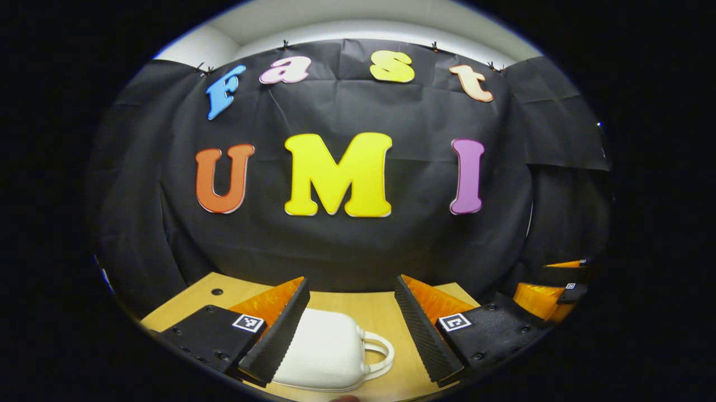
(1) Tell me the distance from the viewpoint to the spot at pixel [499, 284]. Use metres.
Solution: 0.633 metres
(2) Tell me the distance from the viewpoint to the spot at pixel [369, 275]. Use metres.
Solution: 0.594 metres
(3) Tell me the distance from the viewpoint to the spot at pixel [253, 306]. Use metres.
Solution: 0.072 metres
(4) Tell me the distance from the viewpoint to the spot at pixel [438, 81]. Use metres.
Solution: 0.545 metres
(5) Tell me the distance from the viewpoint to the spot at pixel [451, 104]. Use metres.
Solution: 0.551 metres
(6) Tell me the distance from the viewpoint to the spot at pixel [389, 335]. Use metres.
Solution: 0.374 metres
